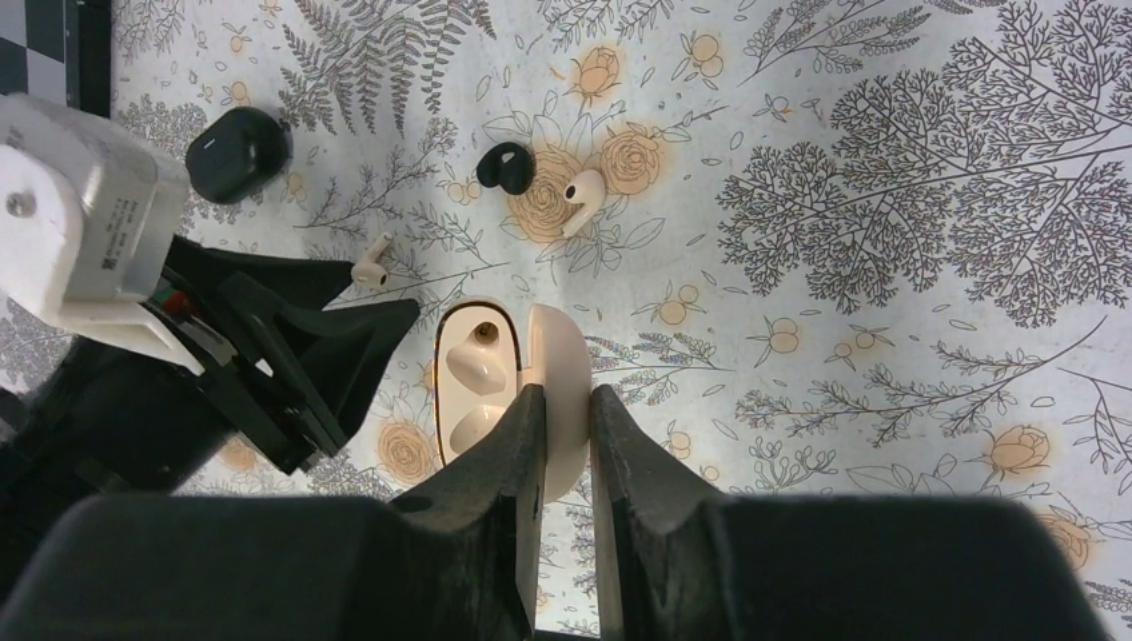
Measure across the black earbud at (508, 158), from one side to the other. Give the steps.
Physical size ≈ 2.1 cm
Opposite edges: (501, 186), (513, 143)
Size in pixels = √((513 - 501)² + (186 - 143)²) = 45 px
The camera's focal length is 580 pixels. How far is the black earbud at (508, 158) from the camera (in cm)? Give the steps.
Distance from the camera = focal length × physical size / size in pixels = 580 × 2.1 / 45 = 27.1 cm
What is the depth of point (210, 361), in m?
0.184
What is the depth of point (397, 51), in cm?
27.6
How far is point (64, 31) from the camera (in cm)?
33.2
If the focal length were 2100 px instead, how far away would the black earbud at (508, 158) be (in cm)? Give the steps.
Distance from the camera = focal length × physical size / size in pixels = 2100 × 2.1 / 45 = 98.0 cm
